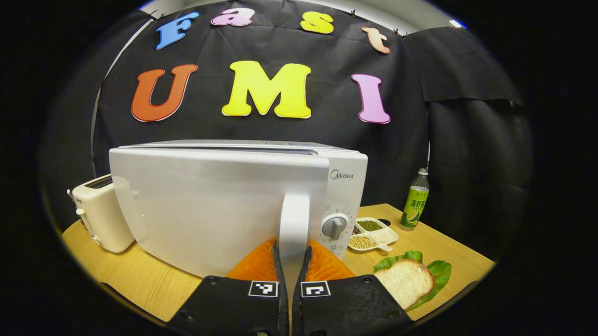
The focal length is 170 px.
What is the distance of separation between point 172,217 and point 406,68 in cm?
117.9

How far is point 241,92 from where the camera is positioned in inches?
20.68

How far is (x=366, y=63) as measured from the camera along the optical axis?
61.5 centimetres

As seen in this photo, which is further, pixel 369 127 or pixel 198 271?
pixel 369 127

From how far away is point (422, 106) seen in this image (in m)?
0.678

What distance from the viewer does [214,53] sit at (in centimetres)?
45.7

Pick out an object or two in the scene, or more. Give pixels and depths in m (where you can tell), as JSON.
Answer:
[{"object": "cream toaster", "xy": [101, 217]}, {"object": "round dial", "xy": [334, 227], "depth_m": 0.212}, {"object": "door", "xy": [207, 206], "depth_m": 0.129}, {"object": "green lettuce leaf", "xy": [437, 271]}, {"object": "microwave oven", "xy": [349, 186], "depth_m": 0.204}, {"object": "green-labelled bottle", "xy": [414, 206], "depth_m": 0.360}]

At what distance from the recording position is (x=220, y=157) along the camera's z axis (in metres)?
0.121

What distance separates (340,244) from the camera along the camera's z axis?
0.230 metres

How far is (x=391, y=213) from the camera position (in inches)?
20.02

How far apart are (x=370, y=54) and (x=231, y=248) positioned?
101.3cm

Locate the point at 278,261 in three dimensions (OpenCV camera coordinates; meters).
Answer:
(-0.013, 0.071, 0.094)

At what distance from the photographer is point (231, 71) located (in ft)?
1.637

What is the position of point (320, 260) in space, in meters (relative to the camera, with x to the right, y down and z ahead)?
(0.016, 0.073, 0.097)

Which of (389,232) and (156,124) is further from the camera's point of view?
(156,124)

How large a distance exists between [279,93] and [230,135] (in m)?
0.255

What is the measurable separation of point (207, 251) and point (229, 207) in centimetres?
8.3

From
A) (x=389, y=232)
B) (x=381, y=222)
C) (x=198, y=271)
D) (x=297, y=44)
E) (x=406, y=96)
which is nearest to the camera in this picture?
(x=198, y=271)
